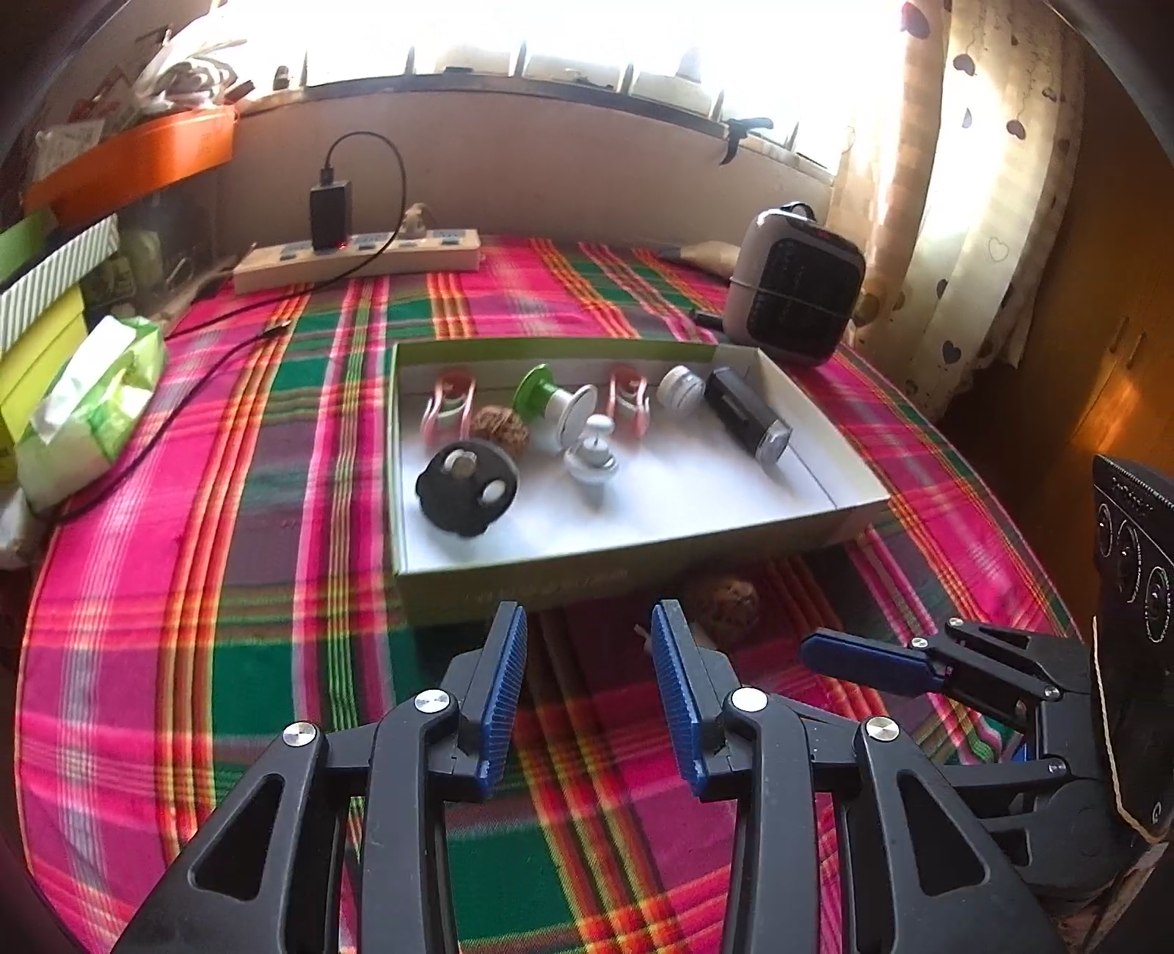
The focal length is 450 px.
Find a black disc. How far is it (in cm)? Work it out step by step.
Location: (466, 487)
Edges: (430, 523), (503, 450)
Size in pixels = sqrt((503 - 430)^2 + (523 - 450)^2) = 103 px
Real size: about 4.2 cm
Depth = focal length * real size / size in pixels = 450 * 4.2 / 103 = 18.3 cm
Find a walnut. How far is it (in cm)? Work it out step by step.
Location: (499, 428)
Edges: (475, 412), (528, 441)
Size in pixels = sqrt((528 - 475)^2 + (441 - 412)^2) = 60 px
Real size: about 2.9 cm
Depth = focal length * real size / size in pixels = 450 * 2.9 / 60 = 21.8 cm
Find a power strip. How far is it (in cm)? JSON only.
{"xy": [356, 252], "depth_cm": 33.7}
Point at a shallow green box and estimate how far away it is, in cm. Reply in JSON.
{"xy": [513, 583], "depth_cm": 14.4}
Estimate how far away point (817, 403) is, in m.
0.338
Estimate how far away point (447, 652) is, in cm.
15.0
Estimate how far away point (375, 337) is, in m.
0.279
